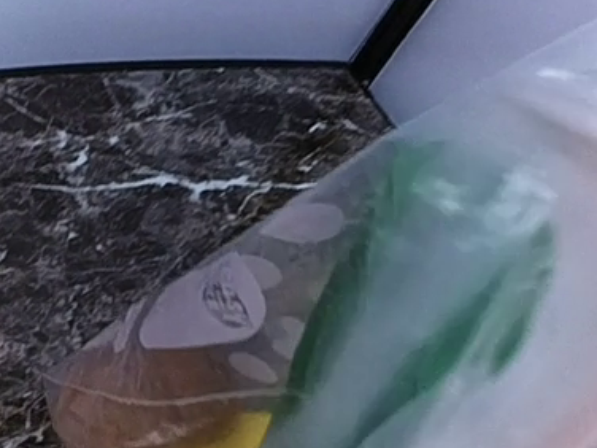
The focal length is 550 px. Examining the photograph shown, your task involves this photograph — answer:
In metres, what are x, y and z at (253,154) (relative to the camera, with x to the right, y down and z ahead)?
(-0.041, -0.062, 0.488)

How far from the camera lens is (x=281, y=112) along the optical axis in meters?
0.545

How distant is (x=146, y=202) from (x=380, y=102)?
1.410ft

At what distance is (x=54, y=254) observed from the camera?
0.342 meters

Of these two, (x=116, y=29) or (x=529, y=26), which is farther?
(x=529, y=26)

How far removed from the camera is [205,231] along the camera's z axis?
413 millimetres

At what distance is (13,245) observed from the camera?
1.087ft

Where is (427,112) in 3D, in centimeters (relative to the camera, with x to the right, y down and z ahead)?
(16.6, -14.5, 68.1)

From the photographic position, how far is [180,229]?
403mm

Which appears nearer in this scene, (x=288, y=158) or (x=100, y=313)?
(x=100, y=313)

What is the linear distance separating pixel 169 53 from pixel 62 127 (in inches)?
6.61

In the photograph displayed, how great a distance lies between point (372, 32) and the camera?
67.8cm

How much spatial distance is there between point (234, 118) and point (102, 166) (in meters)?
0.148

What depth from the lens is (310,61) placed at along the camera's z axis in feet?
2.178

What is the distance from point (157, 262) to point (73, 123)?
0.470 feet

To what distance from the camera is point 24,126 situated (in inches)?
15.38

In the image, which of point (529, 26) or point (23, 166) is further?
point (529, 26)
